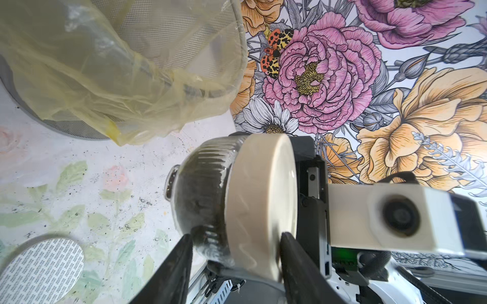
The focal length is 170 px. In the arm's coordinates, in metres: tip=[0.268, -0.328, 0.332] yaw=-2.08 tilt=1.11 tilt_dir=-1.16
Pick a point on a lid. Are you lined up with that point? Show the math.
Lid: at (261, 209)
Spot straight below the gripper: (90, 219)
Error right in the image ≈ -0.011 m (measured in the arm's xy plane; from this camera angle, the point appears right of the landing spot)
Error up in the image ≈ 0.018 m
Image right, in the arm's axes = (cos(yaw), sin(yaw)) = (cos(-2.08), sin(-2.08)) = (-0.487, -0.873)
Image up, in the arm's axes = (-sin(yaw), cos(yaw)) = (0.873, -0.487)
Move = error right × image right + error up × image up = -0.011 × (-0.487, -0.873) + 0.018 × (0.873, -0.487) = (0.021, 0.001) m
Goal = tip + move = (0.268, -0.328) + (0.021, 0.001) = (0.289, -0.327) m
Distance to move = √(0.021² + 0.001²) = 0.021 m
Lined up (within 0.02 m)? 0.021 ≥ 0.02, so no
